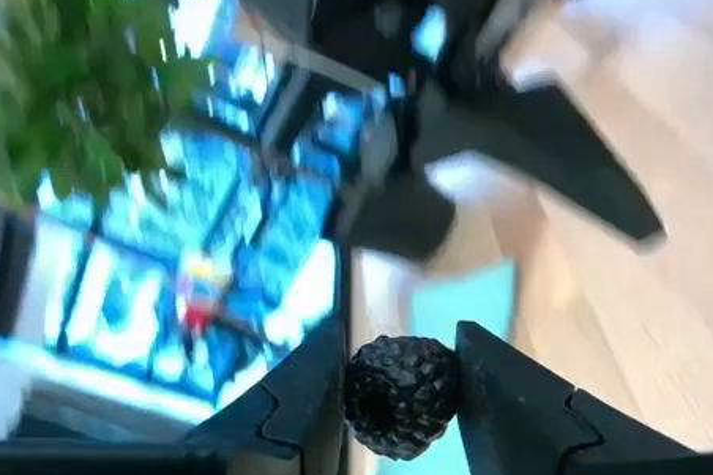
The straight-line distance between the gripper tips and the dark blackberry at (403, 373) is 1.5 centimetres.
